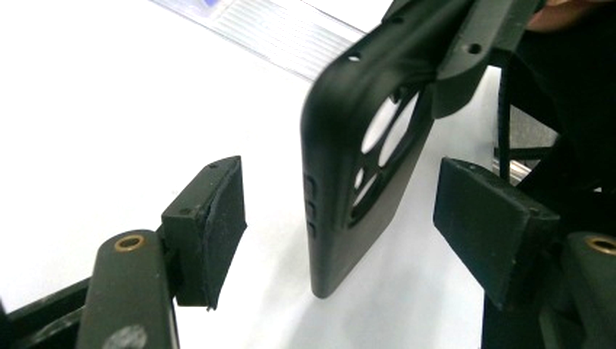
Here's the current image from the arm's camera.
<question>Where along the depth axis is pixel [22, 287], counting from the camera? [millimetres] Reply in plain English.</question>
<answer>175 mm, roughly.</answer>
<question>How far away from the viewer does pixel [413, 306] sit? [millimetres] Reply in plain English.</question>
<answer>I'd say 231 mm.</answer>
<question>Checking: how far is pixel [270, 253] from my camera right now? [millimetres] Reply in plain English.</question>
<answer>Close to 222 mm.</answer>
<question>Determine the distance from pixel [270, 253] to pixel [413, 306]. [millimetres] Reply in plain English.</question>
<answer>About 111 mm.</answer>
